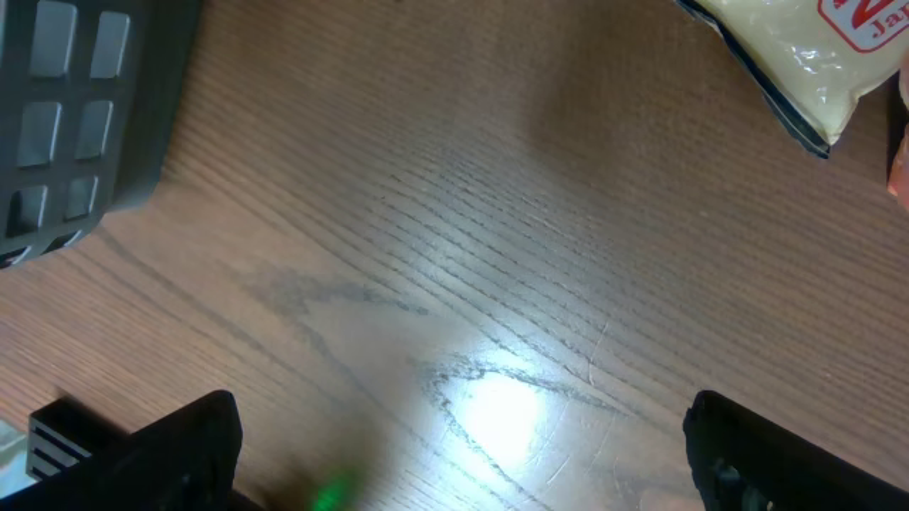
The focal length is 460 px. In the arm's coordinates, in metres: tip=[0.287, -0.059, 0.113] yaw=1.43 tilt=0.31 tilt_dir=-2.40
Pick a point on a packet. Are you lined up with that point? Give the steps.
Packet: pixel (818, 48)
Spot straight below the gripper: (521, 260)
Offset right in the image ≈ 0.087 m
Offset up in the image ≈ 0.082 m
Image right, in the arm's axes = (cos(yaw), sin(yaw)) = (cos(1.43), sin(1.43)) = (0.140, 0.990)
Image up, in the arm's axes = (-sin(yaw), cos(yaw)) = (-0.990, 0.140)
Move = offset right × image right + offset up × image up = 0.087 × (0.140, 0.990) + 0.082 × (-0.990, 0.140) = (-0.069, 0.098) m
Target = tip + move = (0.287, -0.059) + (-0.069, 0.098) = (0.218, 0.039) m
Length of the move = √((-0.069)² + 0.098²) = 0.120 m
Lined up (within 0.02 m)? 0.120 ≥ 0.02, so no
